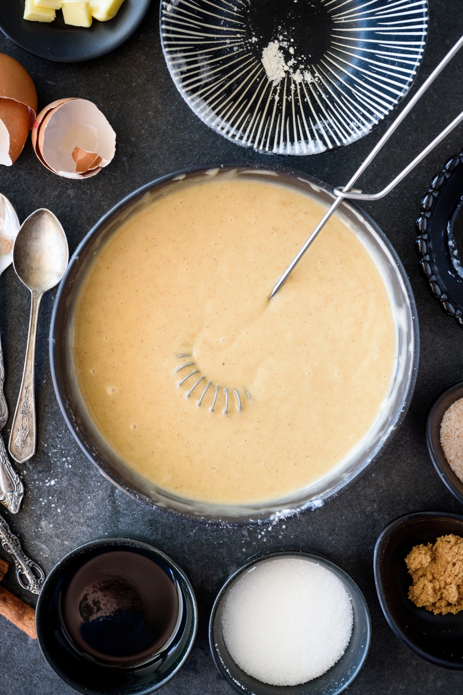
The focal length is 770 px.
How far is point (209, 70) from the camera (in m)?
0.434
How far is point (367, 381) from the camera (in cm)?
42.8
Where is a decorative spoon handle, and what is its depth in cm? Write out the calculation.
Position in the image: (26, 395)
Opposite edges: (21, 462), (36, 293)
Span in pixels = sqrt((36 - 21)**2 + (462 - 293)**2) = 170 px
Physical span ~ 10.0 cm
Depth = focal length * physical span / span in pixels = 770 * 10.0 / 170 = 45.3 cm
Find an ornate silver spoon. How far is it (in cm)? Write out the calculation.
Position in the image: (37, 279)
Opposite edges: (19, 462), (44, 210)
Span in pixels = sqrt((44 - 19)**2 + (462 - 210)**2) = 253 px
Physical span ~ 14.6 cm
Depth = focal length * physical span / span in pixels = 770 * 14.6 / 253 = 44.4 cm
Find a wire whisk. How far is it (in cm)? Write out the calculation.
Position in the image: (208, 386)
Opposite edges: (176, 367), (241, 408)
Span in pixels = sqrt((241 - 176)**2 + (408 - 367)**2) = 77 px
Physical span ~ 4.2 cm
Depth = focal length * physical span / span in pixels = 770 * 4.2 / 77 = 42.0 cm
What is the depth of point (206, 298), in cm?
41.8
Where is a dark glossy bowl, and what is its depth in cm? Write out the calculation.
Position in the image: (216, 510)
Opposite edges: (50, 363), (416, 340)
Span in pixels = sqrt((416 - 50)**2 + (363 - 340)**2) = 367 px
Physical span ~ 20.0 cm
Depth = focal length * physical span / span in pixels = 770 * 20.0 / 367 = 42.0 cm
